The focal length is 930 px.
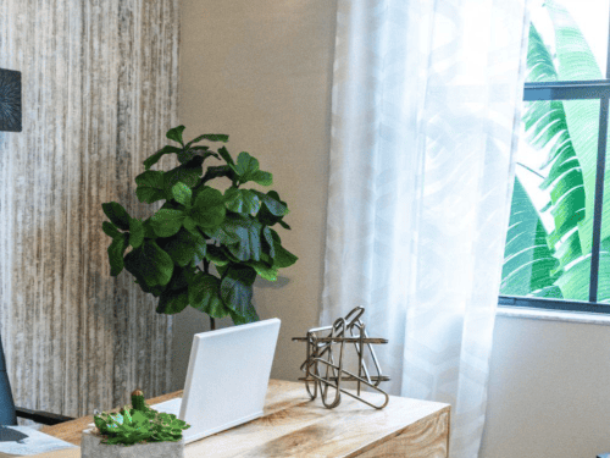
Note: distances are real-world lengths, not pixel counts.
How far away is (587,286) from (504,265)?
0.95ft

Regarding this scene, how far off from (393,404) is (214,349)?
800mm

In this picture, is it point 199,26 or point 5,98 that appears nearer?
point 5,98

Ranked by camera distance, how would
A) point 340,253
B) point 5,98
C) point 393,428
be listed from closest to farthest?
point 393,428
point 5,98
point 340,253

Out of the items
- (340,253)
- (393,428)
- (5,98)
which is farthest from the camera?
(340,253)

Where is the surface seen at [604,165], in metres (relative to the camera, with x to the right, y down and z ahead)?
(1.02, -0.21, 3.29)

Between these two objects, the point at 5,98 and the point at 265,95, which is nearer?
the point at 5,98

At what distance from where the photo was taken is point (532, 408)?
10.5ft

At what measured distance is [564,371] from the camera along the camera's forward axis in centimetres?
316

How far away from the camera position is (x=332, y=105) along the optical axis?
3.43m

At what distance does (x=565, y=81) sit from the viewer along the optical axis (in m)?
3.32

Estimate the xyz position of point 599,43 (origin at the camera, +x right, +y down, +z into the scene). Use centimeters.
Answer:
(100, -63, 330)

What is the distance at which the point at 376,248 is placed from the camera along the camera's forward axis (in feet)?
11.0

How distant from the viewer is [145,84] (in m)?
3.63

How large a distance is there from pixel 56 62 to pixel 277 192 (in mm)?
954

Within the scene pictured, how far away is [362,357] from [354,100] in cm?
118

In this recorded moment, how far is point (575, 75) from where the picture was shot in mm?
3325

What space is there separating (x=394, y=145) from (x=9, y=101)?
1.33m

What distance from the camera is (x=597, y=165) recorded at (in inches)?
130

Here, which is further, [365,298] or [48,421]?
[365,298]

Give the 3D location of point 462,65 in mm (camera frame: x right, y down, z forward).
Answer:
(528, -549, 3223)

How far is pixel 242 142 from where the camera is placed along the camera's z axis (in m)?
3.69

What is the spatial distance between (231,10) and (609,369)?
6.36ft
